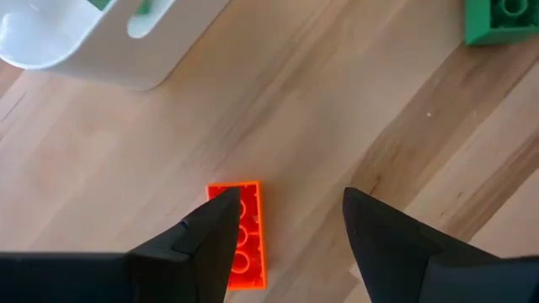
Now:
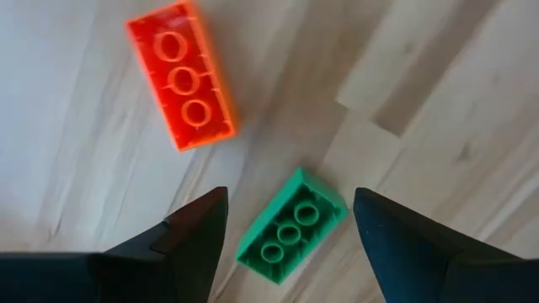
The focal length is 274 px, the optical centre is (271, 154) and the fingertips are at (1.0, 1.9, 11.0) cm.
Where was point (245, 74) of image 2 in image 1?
[283, 232]
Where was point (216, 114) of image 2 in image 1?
[253, 266]
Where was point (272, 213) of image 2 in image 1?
out of view
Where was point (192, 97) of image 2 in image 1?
[239, 248]
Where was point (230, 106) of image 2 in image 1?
[265, 260]
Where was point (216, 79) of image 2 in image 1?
[261, 240]
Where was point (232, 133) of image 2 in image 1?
[264, 286]
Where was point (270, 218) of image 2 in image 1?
out of view
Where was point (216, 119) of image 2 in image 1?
[253, 271]
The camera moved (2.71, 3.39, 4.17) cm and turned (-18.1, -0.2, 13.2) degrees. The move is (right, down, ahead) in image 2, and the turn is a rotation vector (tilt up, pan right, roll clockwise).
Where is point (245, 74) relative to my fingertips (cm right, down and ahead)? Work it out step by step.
In image 1: (283, 232)
Lens distortion: small
Corrected for the turn = (283, 232) rotated by (18.1, 0.2, -13.2) degrees = (291, 139)
Disparity in y = 139 - 74 = 65 px
Pixels from centre = 139 - 154 = -15 px
Depth = (focal length * move down - pixels from centre * move ahead) / disparity = (274 * 3.39 - (-15) * 4.17) / 65 = (928.86 - (-62.55)) / 65 = 991.41 / 65 = 15.3 cm
Right of the camera = (x - centre x) * depth / focal length = (245 - 271) * 15.3 / 274 = -1.5 cm
Down from the camera = (y - centre y) * depth / focal length = (74 - 154) * 15.3 / 274 = -4.5 cm
From the fingertips = (right, down, depth) - fingertips = (-1.5, -4.5, 15.3) - (1.0, 1.9, 11.0) = (-2.5, -6.4, 4.3) cm
Between the fingers? no
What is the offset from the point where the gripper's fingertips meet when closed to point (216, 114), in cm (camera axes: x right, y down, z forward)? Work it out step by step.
In image 1: (253, 266)
Lens distortion: small
Corrected for the turn = (253, 266) rotated by (18.1, 0.2, -13.2) degrees = (270, 175)
Disparity in y = 175 - 114 = 61 px
Pixels from centre = 175 - 154 = 21 px
Depth = (focal length * move down - pixels from centre * move ahead) / disparity = (274 * 3.39 - 21 * 4.17) / 61 = (928.86 - 87.57) / 61 = 841.29 / 61 = 13.8 cm
Right of the camera = (x - centre x) * depth / focal length = (216 - 271) * 13.8 / 274 = -2.8 cm
Down from the camera = (y - centre y) * depth / focal length = (114 - 154) * 13.8 / 274 = -2.0 cm
From the fingertips = (right, down, depth) - fingertips = (-2.8, -2.0, 13.8) - (1.0, 1.9, 11.0) = (-3.8, -3.9, 2.8) cm
Between the fingers? no
